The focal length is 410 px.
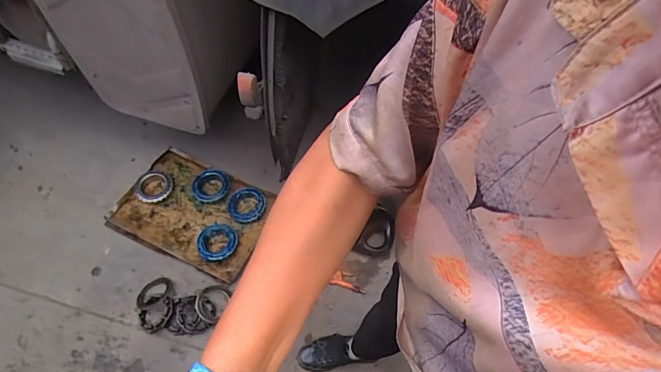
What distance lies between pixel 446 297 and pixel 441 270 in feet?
0.056

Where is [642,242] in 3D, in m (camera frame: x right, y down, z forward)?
(0.116, 0.021, 0.152)

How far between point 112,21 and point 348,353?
42.57 inches

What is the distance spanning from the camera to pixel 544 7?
0.189 metres

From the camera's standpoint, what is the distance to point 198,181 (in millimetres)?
1616

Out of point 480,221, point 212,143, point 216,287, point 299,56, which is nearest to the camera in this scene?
point 480,221

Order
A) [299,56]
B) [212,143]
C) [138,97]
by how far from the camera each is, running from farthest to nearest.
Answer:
[212,143]
[138,97]
[299,56]

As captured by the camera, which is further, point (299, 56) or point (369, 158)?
point (299, 56)

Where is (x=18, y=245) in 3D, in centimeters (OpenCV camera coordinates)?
(-105.2, 20.0, 137.7)

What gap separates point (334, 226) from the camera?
339 mm

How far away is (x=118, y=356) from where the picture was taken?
4.173 ft

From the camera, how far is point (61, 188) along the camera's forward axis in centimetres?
158.5

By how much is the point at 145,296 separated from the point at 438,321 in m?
1.268

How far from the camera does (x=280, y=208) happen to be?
1.116 ft

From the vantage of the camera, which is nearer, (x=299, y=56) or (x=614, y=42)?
(x=614, y=42)

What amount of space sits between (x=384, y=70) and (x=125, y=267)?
1.379 meters

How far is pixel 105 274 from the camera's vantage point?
4.627 ft

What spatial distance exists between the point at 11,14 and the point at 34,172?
2.148ft

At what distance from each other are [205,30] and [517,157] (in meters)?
1.163

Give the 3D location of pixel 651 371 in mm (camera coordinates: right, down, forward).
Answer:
(120, 70, 153)

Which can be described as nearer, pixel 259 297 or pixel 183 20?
pixel 259 297

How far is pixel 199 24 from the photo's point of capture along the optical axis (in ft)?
3.734

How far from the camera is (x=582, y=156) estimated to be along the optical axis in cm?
15.9
